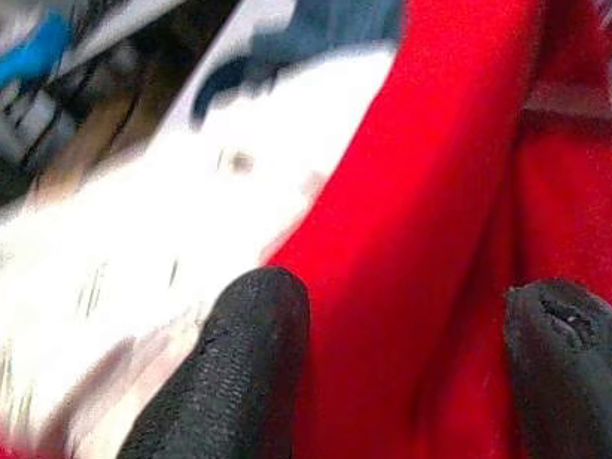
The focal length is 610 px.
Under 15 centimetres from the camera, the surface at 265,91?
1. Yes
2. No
2
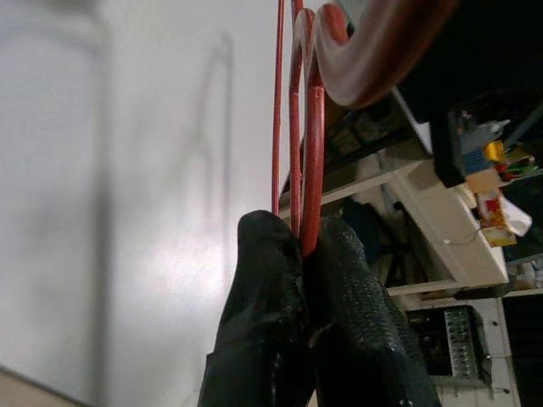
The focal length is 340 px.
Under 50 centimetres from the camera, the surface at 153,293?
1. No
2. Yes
2
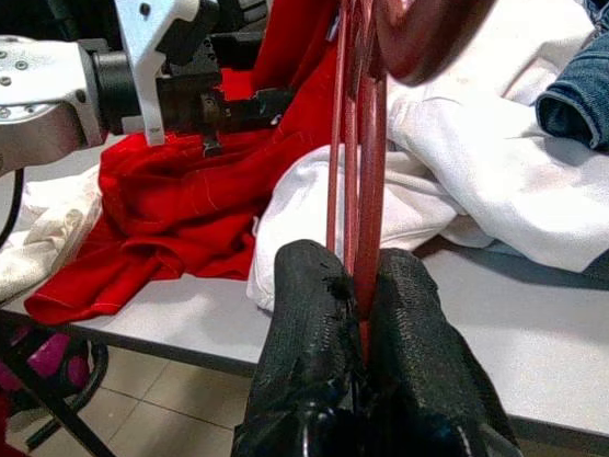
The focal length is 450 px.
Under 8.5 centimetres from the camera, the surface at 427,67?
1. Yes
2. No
1
